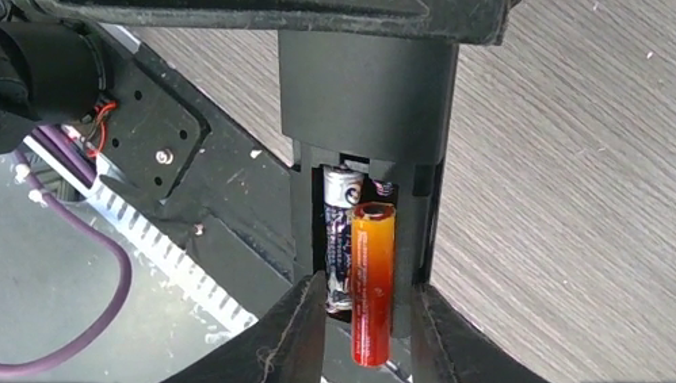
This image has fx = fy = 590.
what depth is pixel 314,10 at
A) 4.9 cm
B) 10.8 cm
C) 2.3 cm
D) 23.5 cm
B
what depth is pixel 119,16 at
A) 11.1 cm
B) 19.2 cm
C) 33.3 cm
A
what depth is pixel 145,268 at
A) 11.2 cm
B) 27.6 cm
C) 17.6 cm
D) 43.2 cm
D
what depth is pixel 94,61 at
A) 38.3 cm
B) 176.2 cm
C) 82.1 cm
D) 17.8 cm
A
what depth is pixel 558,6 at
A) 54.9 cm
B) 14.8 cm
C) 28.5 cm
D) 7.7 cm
C
